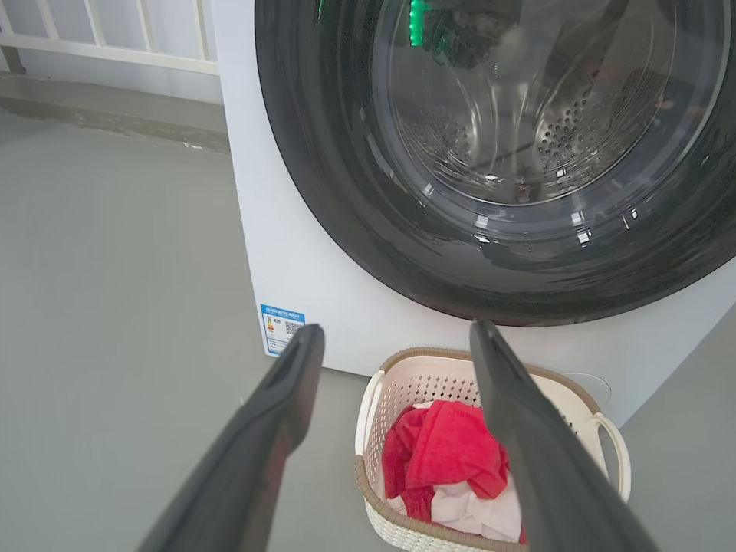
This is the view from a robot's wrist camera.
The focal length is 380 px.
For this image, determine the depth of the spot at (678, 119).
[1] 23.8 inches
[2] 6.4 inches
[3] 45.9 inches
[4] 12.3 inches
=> 4
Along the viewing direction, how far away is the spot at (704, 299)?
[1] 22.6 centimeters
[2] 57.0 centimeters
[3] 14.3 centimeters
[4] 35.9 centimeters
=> 4
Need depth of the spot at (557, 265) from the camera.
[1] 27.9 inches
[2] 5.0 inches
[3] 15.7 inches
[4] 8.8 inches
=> 3
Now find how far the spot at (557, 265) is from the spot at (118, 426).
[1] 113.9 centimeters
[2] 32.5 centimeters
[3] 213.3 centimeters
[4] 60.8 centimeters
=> 4
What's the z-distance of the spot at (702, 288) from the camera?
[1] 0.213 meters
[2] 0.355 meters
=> 2
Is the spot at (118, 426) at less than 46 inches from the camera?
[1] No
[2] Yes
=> 2
